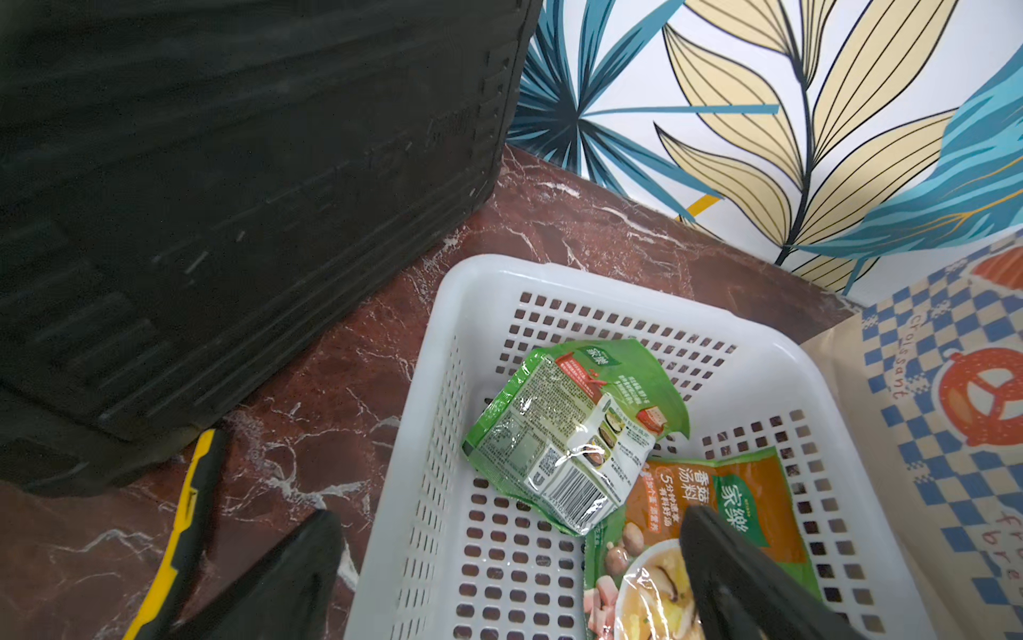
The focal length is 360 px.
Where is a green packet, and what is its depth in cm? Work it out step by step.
Pixel: (559, 443)
Endpoints: (512, 496), (650, 352)
Size in the image = √((650 - 512)² + (496 - 352)²) = 199 px
Physical size ≈ 13.0 cm
Distance = focal length × physical size / size in the image = 360 × 13.0 / 199 = 23.5 cm
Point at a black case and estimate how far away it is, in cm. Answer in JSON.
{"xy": [243, 154], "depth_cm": 14.2}
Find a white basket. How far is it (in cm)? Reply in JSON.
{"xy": [470, 569], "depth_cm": 22.3}
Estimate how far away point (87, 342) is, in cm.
13.2
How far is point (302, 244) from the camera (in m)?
0.196
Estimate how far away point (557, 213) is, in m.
0.433
